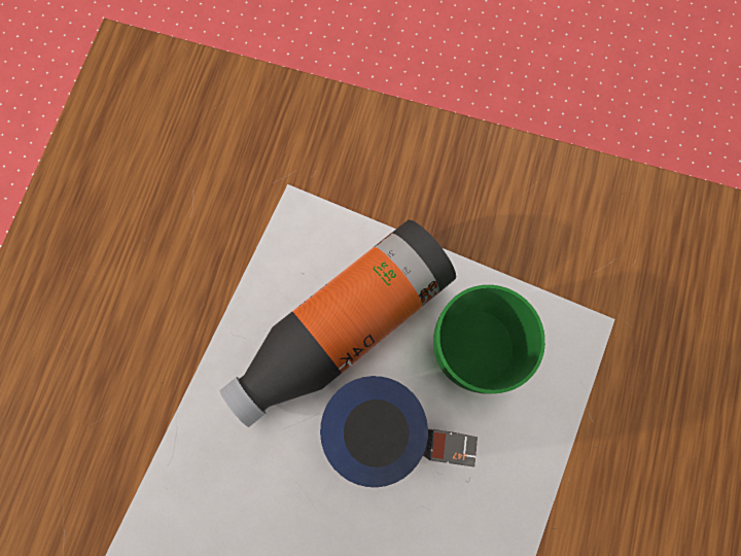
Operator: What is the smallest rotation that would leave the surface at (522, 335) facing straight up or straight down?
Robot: 81°
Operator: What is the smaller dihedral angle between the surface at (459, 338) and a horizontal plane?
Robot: 0°
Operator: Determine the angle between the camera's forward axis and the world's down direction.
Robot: 13°
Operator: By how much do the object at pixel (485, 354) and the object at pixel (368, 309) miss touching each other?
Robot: 1.1 cm
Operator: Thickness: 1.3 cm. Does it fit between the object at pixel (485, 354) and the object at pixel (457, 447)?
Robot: yes
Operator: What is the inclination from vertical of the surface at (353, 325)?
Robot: 68°
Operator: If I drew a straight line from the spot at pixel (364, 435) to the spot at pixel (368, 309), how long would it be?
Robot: 10.9 cm
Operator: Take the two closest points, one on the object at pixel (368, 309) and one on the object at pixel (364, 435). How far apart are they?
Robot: 1.0 cm
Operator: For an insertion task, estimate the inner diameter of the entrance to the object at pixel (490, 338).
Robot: 6.2 cm
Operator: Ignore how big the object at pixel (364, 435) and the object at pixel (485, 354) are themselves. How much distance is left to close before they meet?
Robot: 2.8 cm
